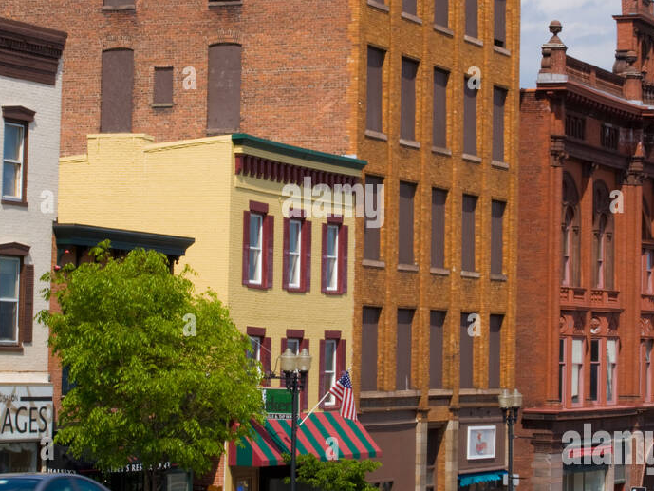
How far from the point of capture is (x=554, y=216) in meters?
62.3

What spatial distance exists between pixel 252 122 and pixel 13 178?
13.0 m

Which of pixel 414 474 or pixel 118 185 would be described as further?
pixel 414 474

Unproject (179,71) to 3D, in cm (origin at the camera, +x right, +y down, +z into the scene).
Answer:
(-446, -526, 5240)

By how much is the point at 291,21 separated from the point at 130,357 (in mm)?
18008

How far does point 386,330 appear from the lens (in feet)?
170

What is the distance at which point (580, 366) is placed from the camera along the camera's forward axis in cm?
6484

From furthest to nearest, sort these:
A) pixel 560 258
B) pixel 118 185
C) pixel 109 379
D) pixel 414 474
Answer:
pixel 560 258 → pixel 414 474 → pixel 118 185 → pixel 109 379

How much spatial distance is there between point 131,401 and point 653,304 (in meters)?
40.3

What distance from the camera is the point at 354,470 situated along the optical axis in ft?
141

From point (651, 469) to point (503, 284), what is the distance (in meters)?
15.3

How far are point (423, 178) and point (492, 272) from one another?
6439 millimetres

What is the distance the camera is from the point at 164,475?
1627 inches

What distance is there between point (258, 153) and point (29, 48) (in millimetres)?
7746

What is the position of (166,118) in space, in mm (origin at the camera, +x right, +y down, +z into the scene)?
(-4873, -3864, 52521)

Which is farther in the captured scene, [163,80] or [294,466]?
[163,80]

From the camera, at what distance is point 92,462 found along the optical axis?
1558 inches

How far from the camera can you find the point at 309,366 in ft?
143

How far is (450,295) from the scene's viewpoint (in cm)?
5614

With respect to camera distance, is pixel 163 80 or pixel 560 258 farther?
pixel 560 258

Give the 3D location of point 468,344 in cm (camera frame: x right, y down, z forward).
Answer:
(472, 330, 5770)

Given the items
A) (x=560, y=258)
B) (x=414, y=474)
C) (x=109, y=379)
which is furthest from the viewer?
(x=560, y=258)

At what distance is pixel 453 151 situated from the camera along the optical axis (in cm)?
5586
